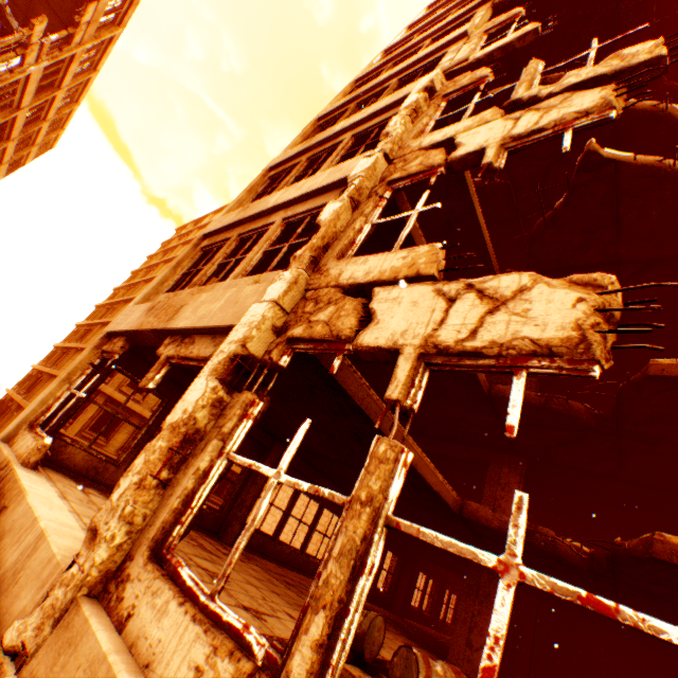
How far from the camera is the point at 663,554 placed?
4551 millimetres

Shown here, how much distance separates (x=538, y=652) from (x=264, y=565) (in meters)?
10.3

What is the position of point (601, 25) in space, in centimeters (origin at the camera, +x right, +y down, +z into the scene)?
(702, -838, 907)

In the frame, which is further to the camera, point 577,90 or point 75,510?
point 75,510

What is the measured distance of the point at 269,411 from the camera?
7227mm

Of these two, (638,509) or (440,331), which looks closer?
(440,331)

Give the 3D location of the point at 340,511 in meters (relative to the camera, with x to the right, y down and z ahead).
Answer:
(0.06, 5.99, 11.79)

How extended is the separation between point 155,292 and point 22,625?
6.00m

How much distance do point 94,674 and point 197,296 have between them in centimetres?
416

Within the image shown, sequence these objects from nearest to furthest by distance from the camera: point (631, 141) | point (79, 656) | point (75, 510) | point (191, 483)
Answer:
point (79, 656)
point (191, 483)
point (75, 510)
point (631, 141)

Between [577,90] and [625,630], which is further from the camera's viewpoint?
[625,630]

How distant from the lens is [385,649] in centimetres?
585

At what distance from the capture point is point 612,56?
3459 mm

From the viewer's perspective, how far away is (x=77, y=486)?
218 inches

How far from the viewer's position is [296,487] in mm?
2111

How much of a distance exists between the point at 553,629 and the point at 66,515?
1493 centimetres

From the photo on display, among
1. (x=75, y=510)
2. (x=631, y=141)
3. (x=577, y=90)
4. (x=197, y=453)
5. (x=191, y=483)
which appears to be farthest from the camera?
(x=631, y=141)

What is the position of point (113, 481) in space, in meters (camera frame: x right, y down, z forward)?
(-4.41, 2.79, 6.64)

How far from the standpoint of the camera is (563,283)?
2.09 metres

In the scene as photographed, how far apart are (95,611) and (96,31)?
2826 cm

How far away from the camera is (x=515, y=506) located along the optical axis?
1449 mm

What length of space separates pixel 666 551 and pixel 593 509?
8464mm

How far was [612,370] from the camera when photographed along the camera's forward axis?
10336mm
